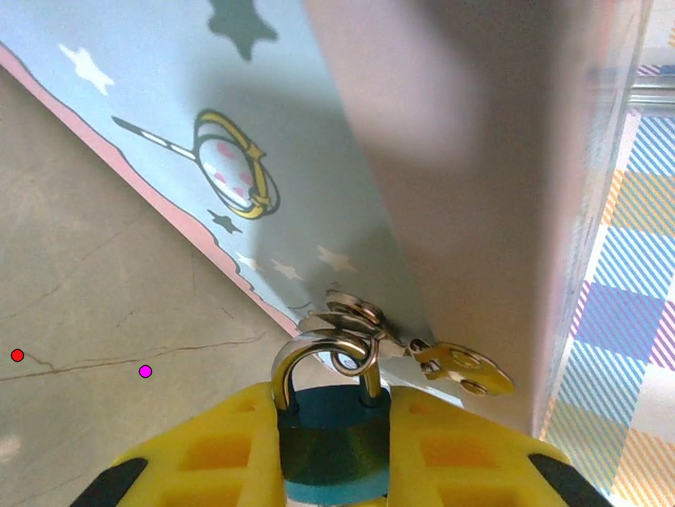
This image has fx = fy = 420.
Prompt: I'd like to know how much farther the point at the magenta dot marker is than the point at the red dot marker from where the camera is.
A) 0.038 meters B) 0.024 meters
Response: B

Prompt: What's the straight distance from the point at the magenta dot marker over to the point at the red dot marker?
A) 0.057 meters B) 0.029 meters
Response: B

